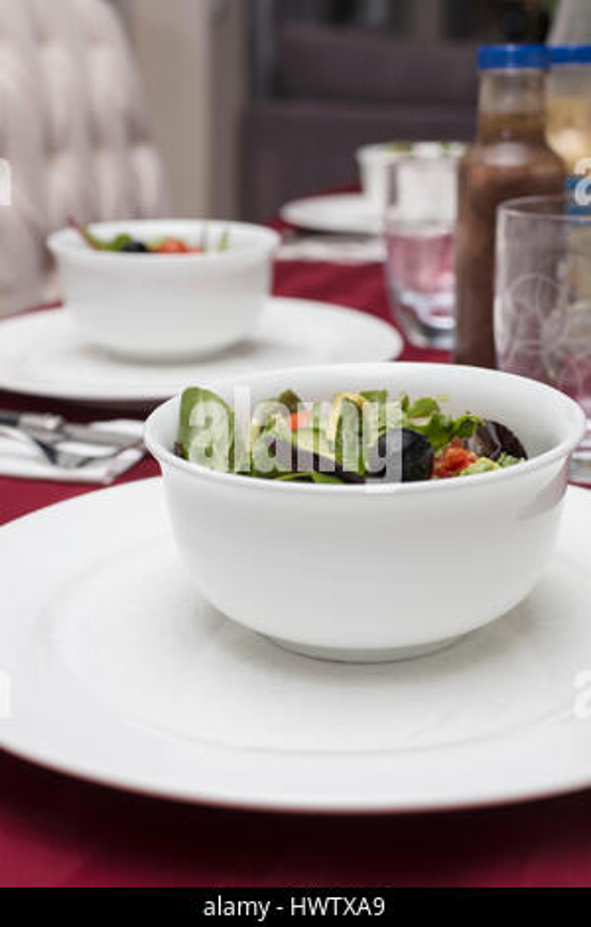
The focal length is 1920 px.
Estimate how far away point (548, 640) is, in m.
0.829
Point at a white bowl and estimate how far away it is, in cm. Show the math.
Position in the image: (166, 288)
Opposite edges: (64, 292), (268, 285)
Apparent size = √((268 - 64)² + (292 - 285)²) = 204 px
Real size ≈ 12.9 cm
Distance from the camera = focal length · real size / apparent size = 1920 · 12.9 / 204 = 121.4 cm
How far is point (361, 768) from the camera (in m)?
0.739
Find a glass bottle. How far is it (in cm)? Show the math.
Position in the image: (499, 180)
Opposite edges: (463, 361), (523, 46)
Apparent size = √((523 - 463)² + (361 - 46)²) = 321 px
Real size ≈ 19.6 cm
Distance from the camera = focal length · real size / apparent size = 1920 · 19.6 / 321 = 117.2 cm
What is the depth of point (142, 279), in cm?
119.8
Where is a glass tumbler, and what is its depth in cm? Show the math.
Position in the image: (422, 247)
Opposite edges: (418, 150), (422, 346)
Apparent size = √((422 - 418)² + (346 - 150)²) = 196 px
Real size ≈ 13.5 cm
Distance from the camera = focal length · real size / apparent size = 1920 · 13.5 / 196 = 132.2 cm
